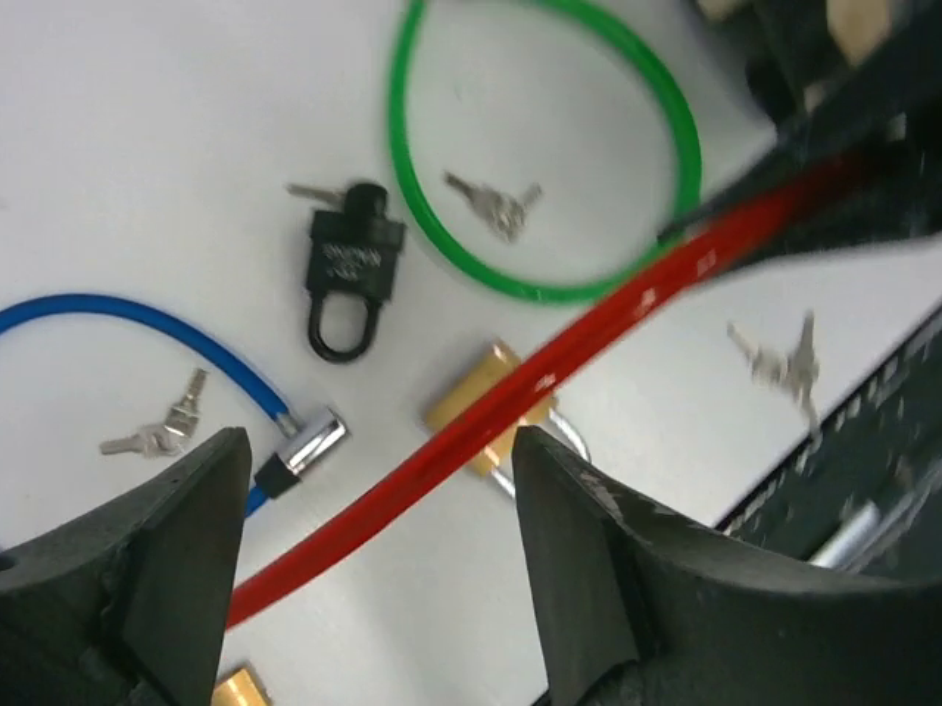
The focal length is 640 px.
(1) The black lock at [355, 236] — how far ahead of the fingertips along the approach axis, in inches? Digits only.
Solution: 8.2
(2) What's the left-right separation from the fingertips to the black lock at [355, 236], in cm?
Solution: 1.7 left
